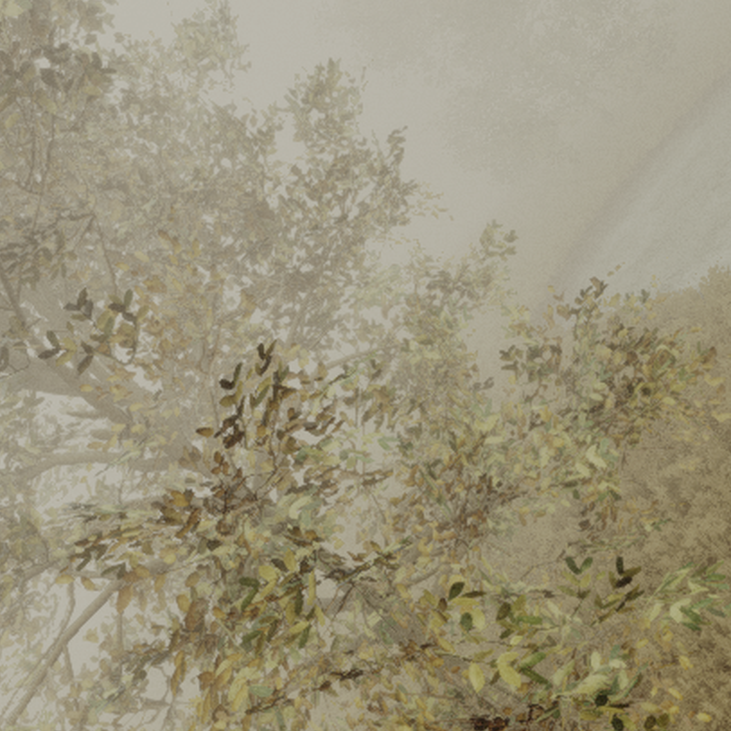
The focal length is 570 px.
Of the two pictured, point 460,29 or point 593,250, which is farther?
point 460,29

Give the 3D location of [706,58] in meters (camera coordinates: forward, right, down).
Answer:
(25.11, 14.52, -13.23)

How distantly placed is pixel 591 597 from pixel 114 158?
9.62 meters

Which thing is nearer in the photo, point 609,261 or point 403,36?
point 609,261

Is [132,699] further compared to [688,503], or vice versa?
[688,503]

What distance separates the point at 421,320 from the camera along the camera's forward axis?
7071 millimetres

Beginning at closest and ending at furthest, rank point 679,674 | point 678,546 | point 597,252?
1. point 679,674
2. point 678,546
3. point 597,252

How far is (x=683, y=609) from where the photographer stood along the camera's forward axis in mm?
4368

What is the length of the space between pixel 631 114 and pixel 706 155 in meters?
12.1

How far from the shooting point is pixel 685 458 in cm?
995

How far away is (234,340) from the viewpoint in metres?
7.47

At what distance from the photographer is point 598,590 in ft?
31.3

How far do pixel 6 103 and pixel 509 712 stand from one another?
19.3ft

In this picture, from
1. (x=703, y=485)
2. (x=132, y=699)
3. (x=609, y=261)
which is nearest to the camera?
(x=132, y=699)

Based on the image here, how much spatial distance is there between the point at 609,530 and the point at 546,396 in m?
4.85

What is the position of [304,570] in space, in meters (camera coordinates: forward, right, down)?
(3.24, -0.35, 1.14)

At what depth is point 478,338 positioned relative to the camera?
24.3 metres

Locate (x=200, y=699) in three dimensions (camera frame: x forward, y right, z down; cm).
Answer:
(377, -109, 216)

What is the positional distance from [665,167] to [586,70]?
742cm

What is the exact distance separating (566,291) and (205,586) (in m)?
18.8

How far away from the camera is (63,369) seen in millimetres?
6226

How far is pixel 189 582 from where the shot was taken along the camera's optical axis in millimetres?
4520
